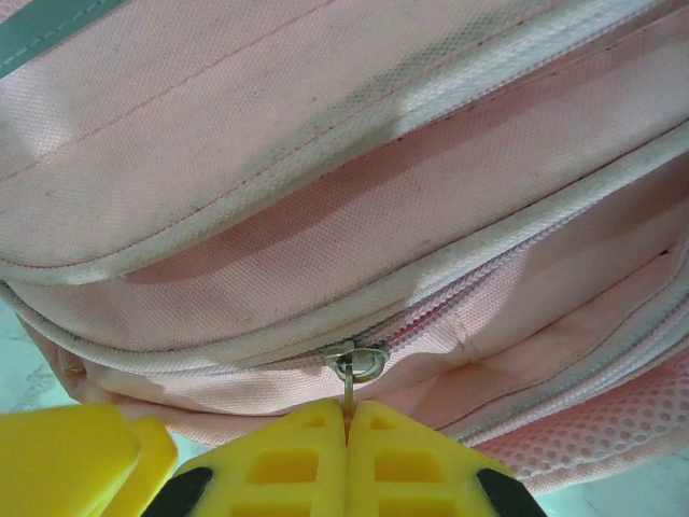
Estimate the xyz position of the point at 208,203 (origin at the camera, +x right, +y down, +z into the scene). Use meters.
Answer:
(-0.028, -0.012, 0.088)

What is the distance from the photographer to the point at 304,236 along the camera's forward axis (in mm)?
93

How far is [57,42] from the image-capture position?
0.095m

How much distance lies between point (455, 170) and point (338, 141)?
25mm

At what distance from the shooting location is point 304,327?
9.3 centimetres

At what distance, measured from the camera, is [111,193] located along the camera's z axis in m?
0.094

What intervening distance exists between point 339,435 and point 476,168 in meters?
0.059

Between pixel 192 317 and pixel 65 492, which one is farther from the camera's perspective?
pixel 192 317

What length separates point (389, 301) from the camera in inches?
3.59

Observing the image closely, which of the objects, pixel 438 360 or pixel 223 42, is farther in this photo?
pixel 438 360

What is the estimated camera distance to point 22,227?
97mm

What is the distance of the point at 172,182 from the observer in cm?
9.1

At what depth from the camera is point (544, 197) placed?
0.087m

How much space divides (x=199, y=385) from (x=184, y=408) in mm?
18

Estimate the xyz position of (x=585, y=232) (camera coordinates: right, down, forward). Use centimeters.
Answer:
(6.1, -0.8, 10.6)

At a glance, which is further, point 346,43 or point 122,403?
point 122,403

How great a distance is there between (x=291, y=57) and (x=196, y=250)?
0.047 meters

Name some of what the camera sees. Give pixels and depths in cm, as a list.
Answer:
- student bag (324, 162): 8.4 cm
